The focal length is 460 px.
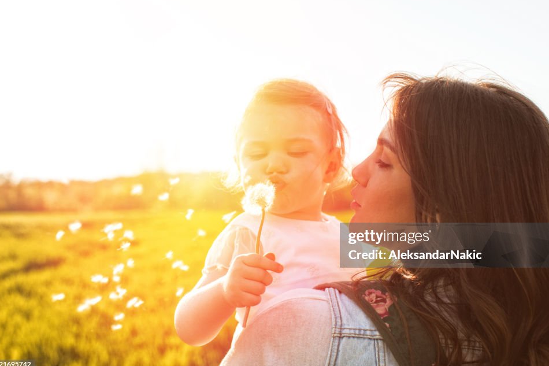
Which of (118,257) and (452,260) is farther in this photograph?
(118,257)

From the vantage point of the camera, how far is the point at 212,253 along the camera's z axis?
7.94ft

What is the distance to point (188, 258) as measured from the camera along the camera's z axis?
19.8ft

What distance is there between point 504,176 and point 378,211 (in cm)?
49

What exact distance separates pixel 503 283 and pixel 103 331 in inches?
146

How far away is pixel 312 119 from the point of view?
2602mm

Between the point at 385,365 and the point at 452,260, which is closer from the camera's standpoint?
the point at 385,365

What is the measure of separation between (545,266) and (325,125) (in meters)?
1.44

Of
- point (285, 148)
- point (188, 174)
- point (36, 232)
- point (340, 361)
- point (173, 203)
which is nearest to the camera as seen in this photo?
point (340, 361)

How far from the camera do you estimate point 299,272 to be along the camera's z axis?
2.45 metres

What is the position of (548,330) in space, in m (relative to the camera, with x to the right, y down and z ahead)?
(0.89, 0.48, 1.50)

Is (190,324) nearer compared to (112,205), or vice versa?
(190,324)

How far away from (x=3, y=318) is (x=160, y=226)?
12.7 ft

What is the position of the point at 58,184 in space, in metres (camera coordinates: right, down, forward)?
(-4.33, 0.03, 9.40)

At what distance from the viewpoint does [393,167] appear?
181 centimetres

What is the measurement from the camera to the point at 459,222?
1601 mm

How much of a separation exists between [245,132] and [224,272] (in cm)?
77

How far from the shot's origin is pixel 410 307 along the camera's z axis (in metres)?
1.38

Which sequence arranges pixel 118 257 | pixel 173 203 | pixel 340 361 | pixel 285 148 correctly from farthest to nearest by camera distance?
pixel 118 257 > pixel 173 203 > pixel 285 148 > pixel 340 361

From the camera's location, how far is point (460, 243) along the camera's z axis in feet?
5.12

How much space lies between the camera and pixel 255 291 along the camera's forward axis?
163 cm

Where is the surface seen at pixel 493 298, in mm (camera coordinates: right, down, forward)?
(698, 367, 1473)

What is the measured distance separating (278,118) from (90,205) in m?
7.82
